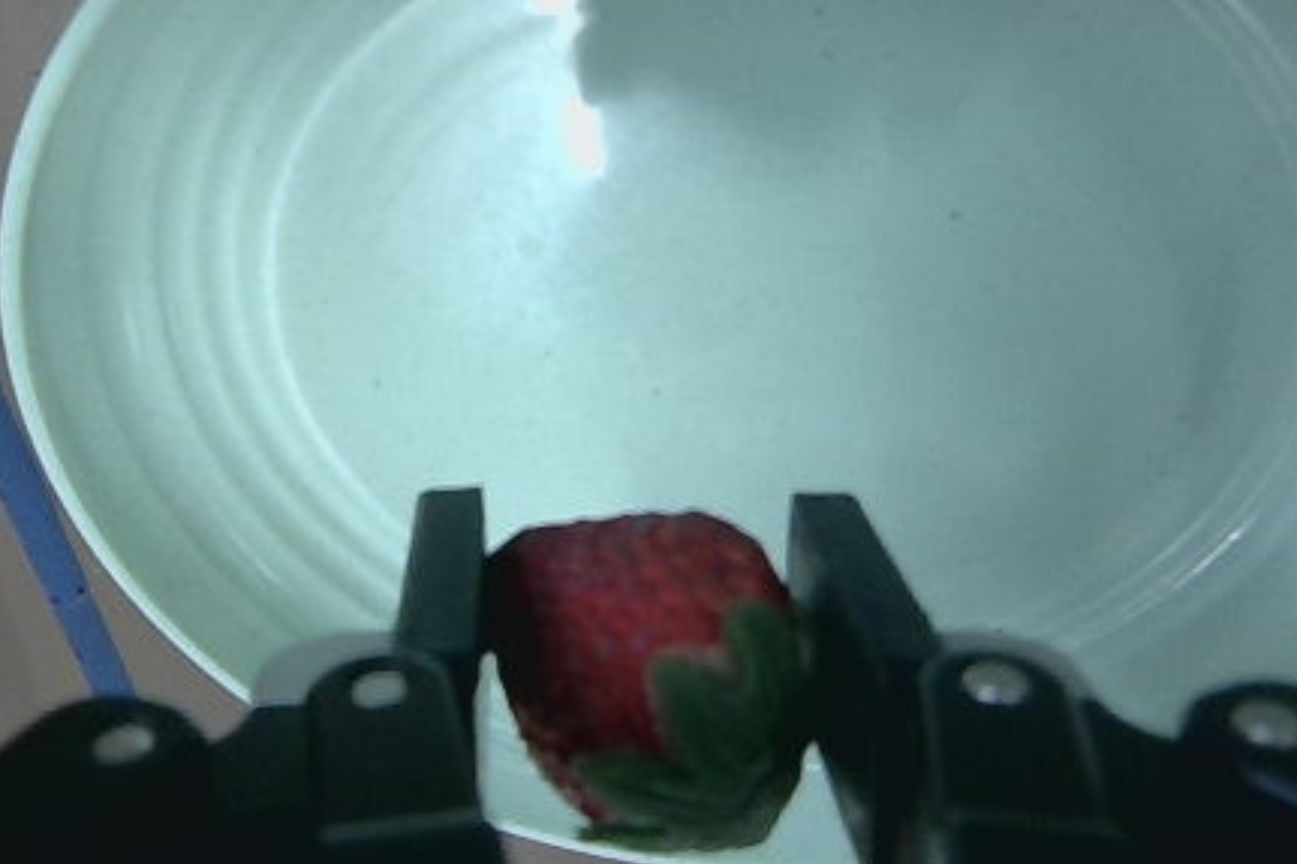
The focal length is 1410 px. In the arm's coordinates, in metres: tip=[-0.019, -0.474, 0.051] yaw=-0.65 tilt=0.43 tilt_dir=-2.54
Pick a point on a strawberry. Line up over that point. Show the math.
Strawberry: pixel (645, 639)
Where the gripper would land: (644, 568)
Offset right in the image ≈ 0.003 m
Offset up in the image ≈ 0.021 m, ignoring height (the point only appears below the landing spot because of the viewpoint)
Image right, in the arm's axes = (cos(yaw), sin(yaw)) = (cos(-0.65), sin(-0.65)) = (0.796, -0.605)
Image up, in the arm's axes = (-sin(yaw), cos(yaw)) = (0.605, 0.796)
Move = offset right · image right + offset up · image up = 0.003 · (0.796, -0.605) + 0.021 · (0.605, 0.796) = (0.015, 0.015) m
New position = tip + move = (-0.019, -0.474) + (0.015, 0.015) = (-0.004, -0.459) m
Distance to move = √(0.015² + 0.015²) = 0.021 m
Lined up before moving (within 0.02 m)? 0.021 ≥ 0.02, so no
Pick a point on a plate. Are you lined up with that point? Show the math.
Plate: pixel (732, 103)
Where the gripper would land: (644, 568)
Offset right in the image ≈ 0.006 m
Offset up in the image ≈ 0.035 m
Image right, in the arm's axes = (cos(yaw), sin(yaw)) = (cos(-0.65), sin(-0.65)) = (0.796, -0.605)
Image up, in the arm's axes = (-sin(yaw), cos(yaw)) = (0.605, 0.796)
Move = offset right · image right + offset up · image up = 0.006 · (0.796, -0.605) + 0.035 · (0.605, 0.796) = (0.026, 0.024) m
New position = tip + move = (-0.019, -0.474) + (0.026, 0.024) = (0.007, -0.450) m
Distance to move = √(0.026² + 0.024²) = 0.035 m
Lined up (within 0.02 m)? 0.035 ≥ 0.02, so no
